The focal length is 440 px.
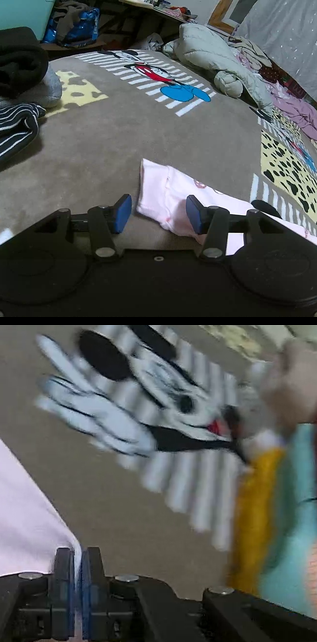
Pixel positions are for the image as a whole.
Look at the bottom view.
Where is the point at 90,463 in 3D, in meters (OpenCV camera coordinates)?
(-0.046, -0.013, 0.290)

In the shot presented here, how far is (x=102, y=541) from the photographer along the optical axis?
10.12 inches

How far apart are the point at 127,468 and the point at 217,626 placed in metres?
0.234

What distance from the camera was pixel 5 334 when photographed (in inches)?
12.52

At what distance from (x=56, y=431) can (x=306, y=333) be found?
621 mm

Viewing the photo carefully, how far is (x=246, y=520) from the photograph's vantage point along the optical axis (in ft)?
1.084

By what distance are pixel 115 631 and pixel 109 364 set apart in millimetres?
321

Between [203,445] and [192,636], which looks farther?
[203,445]

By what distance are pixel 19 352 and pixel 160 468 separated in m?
0.142

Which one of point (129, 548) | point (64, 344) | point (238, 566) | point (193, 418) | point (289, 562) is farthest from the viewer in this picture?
point (193, 418)

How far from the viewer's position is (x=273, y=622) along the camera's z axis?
3.25 inches

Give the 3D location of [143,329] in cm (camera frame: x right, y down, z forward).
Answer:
(-1.3, -17.3, 46.9)

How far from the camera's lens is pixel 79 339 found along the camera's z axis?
1.231 feet

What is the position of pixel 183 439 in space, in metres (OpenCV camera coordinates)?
(0.022, -0.038, 0.378)

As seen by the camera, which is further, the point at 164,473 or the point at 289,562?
the point at 164,473

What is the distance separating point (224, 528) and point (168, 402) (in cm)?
13.4

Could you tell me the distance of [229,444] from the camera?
16.58 inches

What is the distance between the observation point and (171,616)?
0.262 feet

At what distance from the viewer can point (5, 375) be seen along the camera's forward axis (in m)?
0.290

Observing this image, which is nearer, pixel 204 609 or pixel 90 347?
pixel 204 609

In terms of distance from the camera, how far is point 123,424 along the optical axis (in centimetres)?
33.8

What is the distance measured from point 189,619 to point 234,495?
30.5cm

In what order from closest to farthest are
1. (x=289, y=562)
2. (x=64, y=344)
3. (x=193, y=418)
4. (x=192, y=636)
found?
(x=192, y=636), (x=289, y=562), (x=64, y=344), (x=193, y=418)
